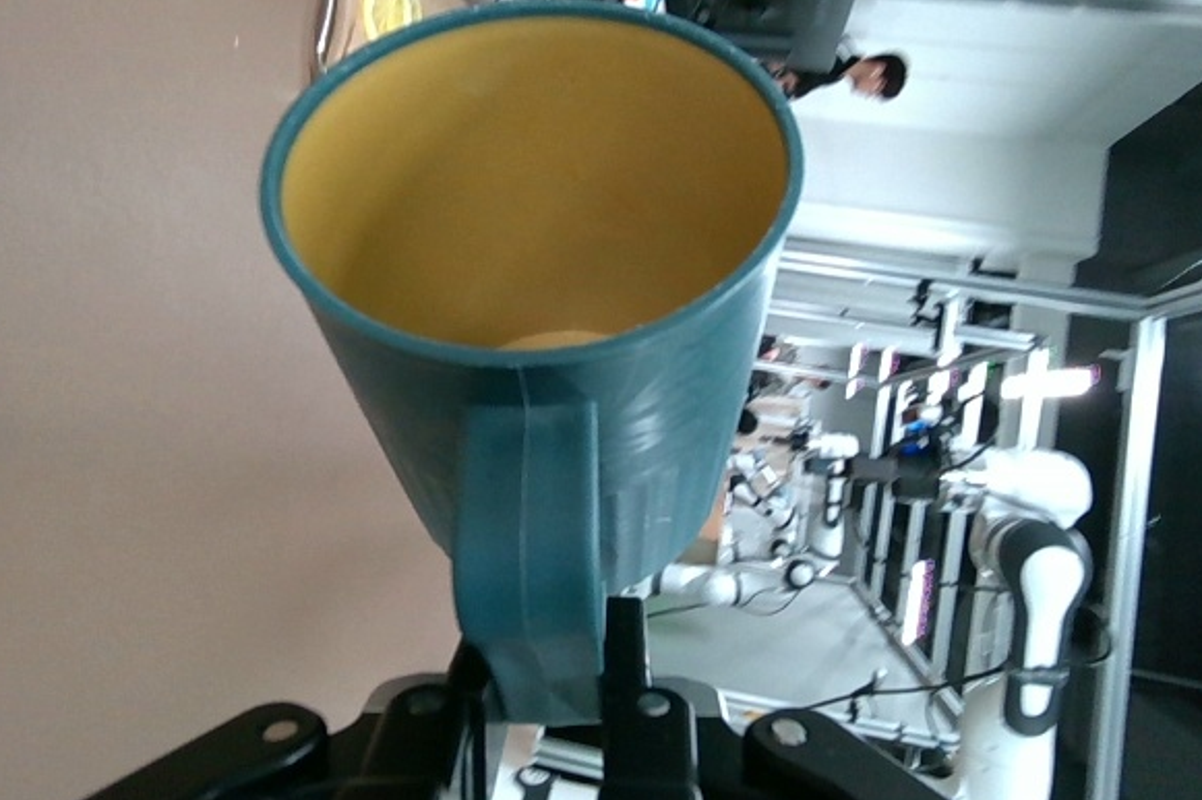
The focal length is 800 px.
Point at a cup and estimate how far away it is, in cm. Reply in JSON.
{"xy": [543, 309], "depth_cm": 19.8}
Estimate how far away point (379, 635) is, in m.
0.82
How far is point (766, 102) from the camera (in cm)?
13.8
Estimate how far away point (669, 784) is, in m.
0.09
